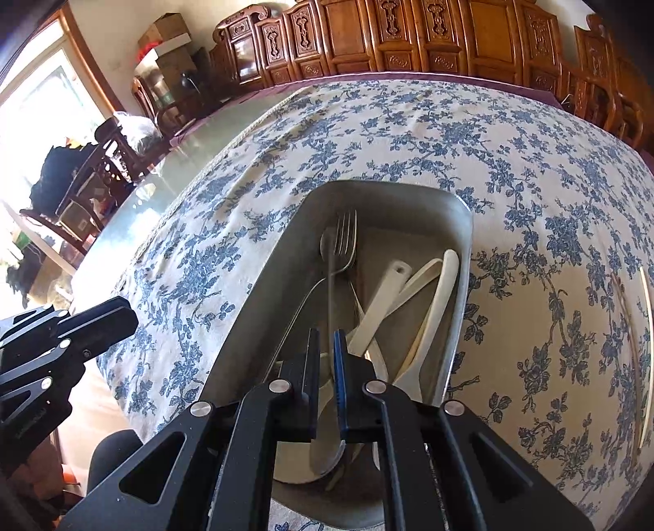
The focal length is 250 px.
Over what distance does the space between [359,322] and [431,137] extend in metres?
0.275

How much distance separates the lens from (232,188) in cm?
32.5

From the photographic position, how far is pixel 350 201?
0.200m

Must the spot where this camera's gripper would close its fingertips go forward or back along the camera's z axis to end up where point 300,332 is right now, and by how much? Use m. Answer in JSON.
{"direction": "forward", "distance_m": 0.058}

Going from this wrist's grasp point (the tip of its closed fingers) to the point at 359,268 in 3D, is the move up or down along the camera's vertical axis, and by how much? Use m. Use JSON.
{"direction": "up", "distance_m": 0.042}

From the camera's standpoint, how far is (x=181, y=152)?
579 mm

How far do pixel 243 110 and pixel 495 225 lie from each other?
2.439 feet

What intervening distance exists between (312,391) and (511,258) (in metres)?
0.193

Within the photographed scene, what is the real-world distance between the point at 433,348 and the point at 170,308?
25.7cm

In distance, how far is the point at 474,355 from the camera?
14.3cm

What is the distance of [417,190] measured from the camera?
166 millimetres

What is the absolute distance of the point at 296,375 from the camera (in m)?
0.089

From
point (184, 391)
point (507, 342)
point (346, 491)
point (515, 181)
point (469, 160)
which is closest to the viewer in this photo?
point (346, 491)

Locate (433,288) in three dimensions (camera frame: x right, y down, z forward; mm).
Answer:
(80, 10, 175)

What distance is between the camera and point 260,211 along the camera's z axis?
0.286 m

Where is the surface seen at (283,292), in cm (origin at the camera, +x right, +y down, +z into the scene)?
(-3.0, 1.2, 18.0)

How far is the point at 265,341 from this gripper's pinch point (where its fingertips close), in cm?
5.8

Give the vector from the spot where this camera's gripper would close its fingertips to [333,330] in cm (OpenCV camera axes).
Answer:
(0.5, 0.4, 5.3)

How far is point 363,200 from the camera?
0.641ft

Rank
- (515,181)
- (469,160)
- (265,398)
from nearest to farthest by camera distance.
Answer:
1. (265,398)
2. (515,181)
3. (469,160)

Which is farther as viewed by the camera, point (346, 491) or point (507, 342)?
point (507, 342)

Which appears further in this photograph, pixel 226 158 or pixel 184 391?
pixel 226 158

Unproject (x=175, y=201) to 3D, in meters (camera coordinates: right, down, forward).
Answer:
(-0.273, -0.136, 0.387)

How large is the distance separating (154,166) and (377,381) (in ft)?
5.737

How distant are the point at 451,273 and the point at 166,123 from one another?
5.972 feet

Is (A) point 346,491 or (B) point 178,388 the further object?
(B) point 178,388

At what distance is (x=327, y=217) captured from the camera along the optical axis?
0.687ft
